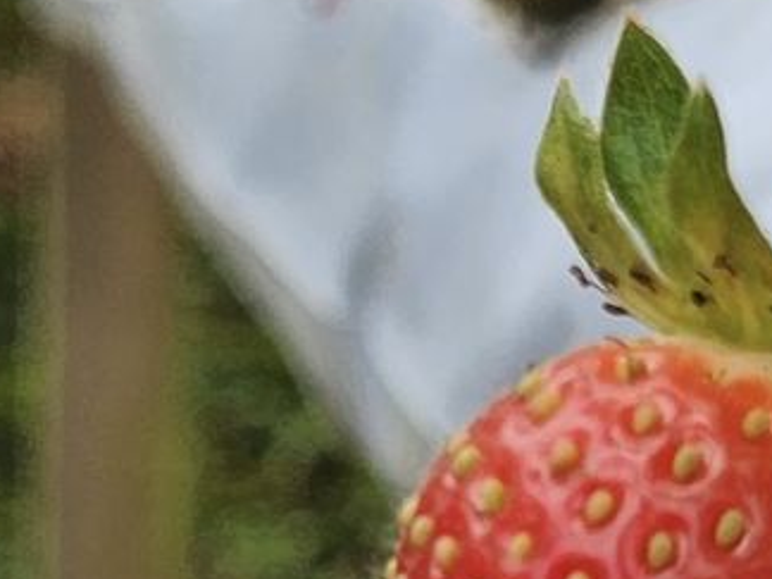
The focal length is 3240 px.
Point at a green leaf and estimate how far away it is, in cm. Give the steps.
Position in the image: (723, 234)
Opposite edges: (685, 108), (763, 344)
Size in the image = √((763 − 685)² + (344 − 108)²) = 249 px
True size ≈ 1.3 cm
Distance from the camera = focal length × true size ÷ size in the image = 3240 × 1.3 ÷ 249 = 16.9 cm
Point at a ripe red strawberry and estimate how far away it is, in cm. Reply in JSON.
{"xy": [706, 568], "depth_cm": 16.8}
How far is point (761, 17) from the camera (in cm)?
26.3
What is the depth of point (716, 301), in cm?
17.1
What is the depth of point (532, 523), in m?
0.171
